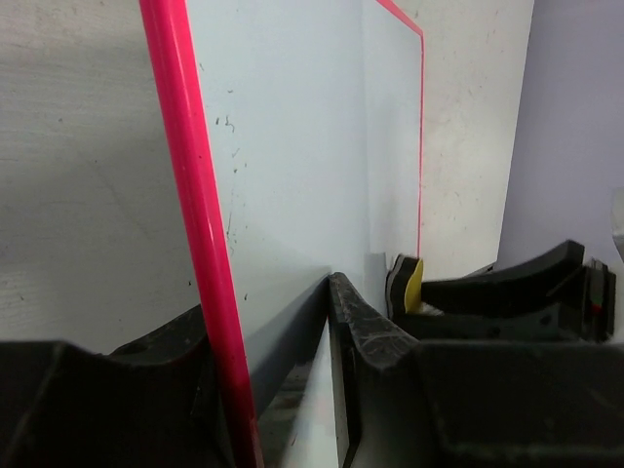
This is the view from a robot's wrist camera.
(1) Estimate the distance that separates the spot at pixel column 524, row 45 and the spot at pixel column 278, row 190. (Unit: cm) Tell me briefly.
Solution: About 75.0 cm, straight-line.
(2) Does the spot at pixel column 278, row 190 lie farther from the camera than the spot at pixel column 511, row 140? (Y/N)
Solution: N
(3) Report the point-to-point distance between the spot at pixel column 493, row 78 and the spot at pixel column 107, row 134. (Unit: cm) Tell me briefly.
Solution: Just about 58.3 cm.
(4) Judge whether the spot at pixel column 524, row 45 lies more than 100 cm away from the camera. (Y/N)
Solution: N
(5) depth of the spot at pixel column 493, row 78
(Unit: cm) Tell me briefly.
Solution: Close to 58.9 cm.
(6) Along the viewing direction, how far away is the spot at pixel column 85, row 128 (cm)? Tell me briefly.
Solution: Its depth is about 20.5 cm.
(7) How far from the camera would you say the spot at pixel column 107, row 134 is (cm)? Tell me briefly.
Solution: Approximately 21.3 cm.
